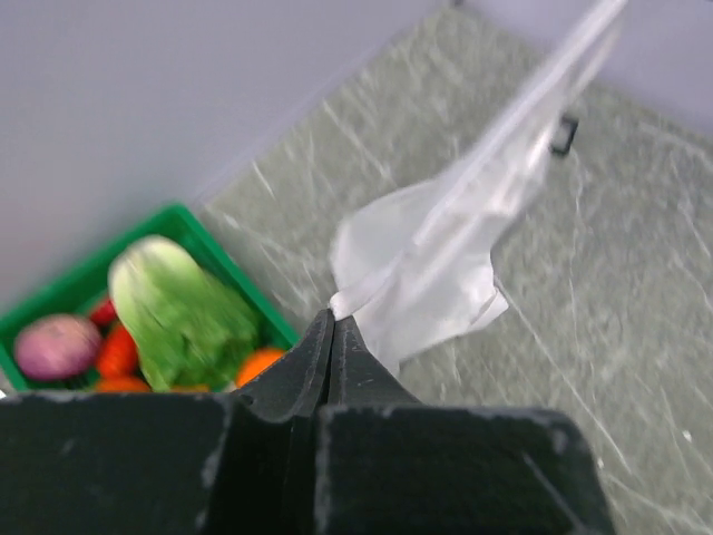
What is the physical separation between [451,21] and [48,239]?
2.283ft

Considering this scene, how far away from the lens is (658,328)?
0.527 metres

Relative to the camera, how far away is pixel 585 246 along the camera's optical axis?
57.3cm

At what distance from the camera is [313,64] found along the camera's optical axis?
607 millimetres

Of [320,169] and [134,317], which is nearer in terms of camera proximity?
[134,317]

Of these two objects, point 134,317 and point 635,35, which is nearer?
point 134,317

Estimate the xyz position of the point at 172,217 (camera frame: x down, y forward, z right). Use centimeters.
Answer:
(-6.3, 52.4, -22.1)

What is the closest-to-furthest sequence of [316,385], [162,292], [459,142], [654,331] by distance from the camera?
[316,385] → [162,292] → [654,331] → [459,142]

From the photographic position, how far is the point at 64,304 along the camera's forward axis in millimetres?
485

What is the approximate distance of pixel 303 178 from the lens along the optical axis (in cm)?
61.3

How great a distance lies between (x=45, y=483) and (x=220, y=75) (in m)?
0.532

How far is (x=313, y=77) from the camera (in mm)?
628

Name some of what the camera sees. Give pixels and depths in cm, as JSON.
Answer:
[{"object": "brooch", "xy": [564, 135], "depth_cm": 64.6}]

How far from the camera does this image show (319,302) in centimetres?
53.9

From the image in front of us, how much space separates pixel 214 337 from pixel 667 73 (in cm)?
76.3

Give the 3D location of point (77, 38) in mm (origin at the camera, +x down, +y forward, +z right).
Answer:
(-188, 349, -225)

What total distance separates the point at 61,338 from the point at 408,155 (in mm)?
484

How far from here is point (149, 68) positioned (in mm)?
416
